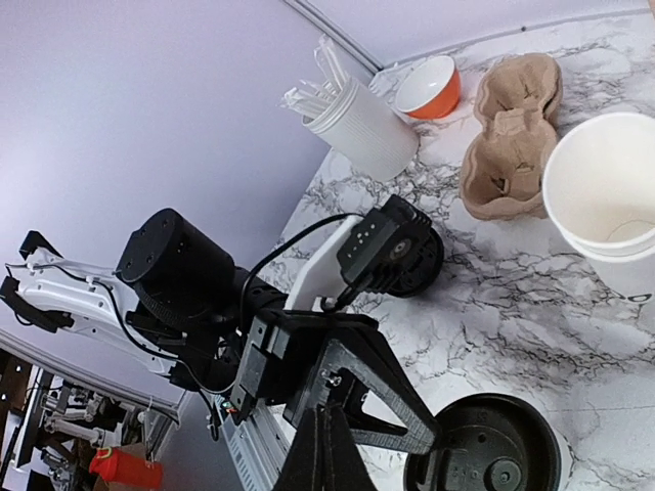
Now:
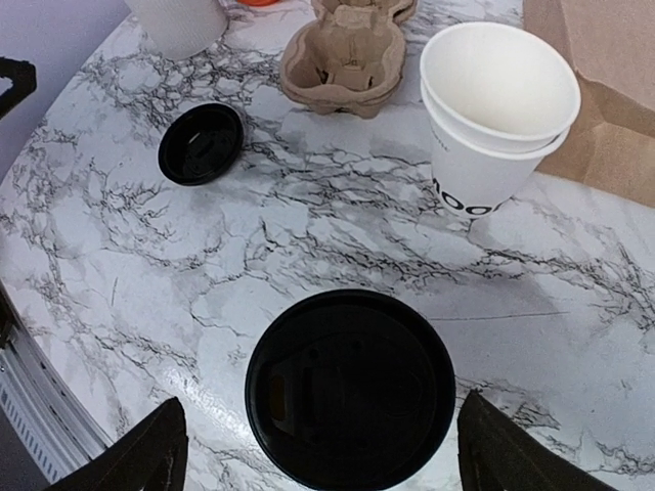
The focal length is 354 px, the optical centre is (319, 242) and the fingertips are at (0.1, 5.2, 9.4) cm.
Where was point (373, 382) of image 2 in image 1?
[487, 466]
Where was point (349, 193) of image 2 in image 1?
[532, 294]
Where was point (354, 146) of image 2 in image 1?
[535, 248]
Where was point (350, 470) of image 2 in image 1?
out of view
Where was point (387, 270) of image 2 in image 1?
[563, 364]
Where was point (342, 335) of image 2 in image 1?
[473, 429]
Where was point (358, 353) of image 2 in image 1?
[481, 443]
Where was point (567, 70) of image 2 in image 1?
out of view
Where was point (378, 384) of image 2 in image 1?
[491, 468]
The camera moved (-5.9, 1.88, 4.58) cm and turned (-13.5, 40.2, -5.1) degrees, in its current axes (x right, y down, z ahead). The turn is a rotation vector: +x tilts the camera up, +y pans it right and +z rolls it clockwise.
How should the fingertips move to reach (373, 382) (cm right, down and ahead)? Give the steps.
Match in image 1: (487, 466)
Lens distortion: too large to triangulate
Estimated depth ≈ 12.3 cm
Right of the camera ≈ 2.0 cm
Down from the camera ≈ 5.2 cm
Offset = (right, down, depth) − fingertips = (2.0, 5.2, 12.3) − (0.1, 5.2, 9.4) = (1.9, 0.0, 2.9) cm
Between the fingers? no
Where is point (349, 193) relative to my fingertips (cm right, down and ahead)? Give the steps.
Match in image 1: (532, 294)
Lens distortion: too large to triangulate
Estimated depth ≈ 28.6 cm
Right of the camera = (x − centre x) × depth ÷ focal length = (349 − 319) × 28.6 ÷ 354 = 2.4 cm
Down from the camera = (y − centre y) × depth ÷ focal length = (193 − 242) × 28.6 ÷ 354 = -4.0 cm
Offset = (right, down, depth) − fingertips = (2.4, -4.0, 28.6) − (0.1, 5.2, 9.4) = (2.3, -9.2, 19.2) cm
Between the fingers? no
